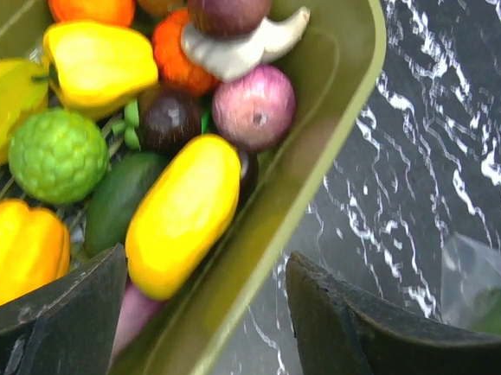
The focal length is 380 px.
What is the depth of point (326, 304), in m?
0.094
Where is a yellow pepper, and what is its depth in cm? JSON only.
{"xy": [9, 258], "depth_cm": 25.2}
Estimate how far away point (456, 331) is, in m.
0.075
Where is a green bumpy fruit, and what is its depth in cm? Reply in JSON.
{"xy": [58, 149], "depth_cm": 26.6}
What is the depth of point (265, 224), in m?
0.239
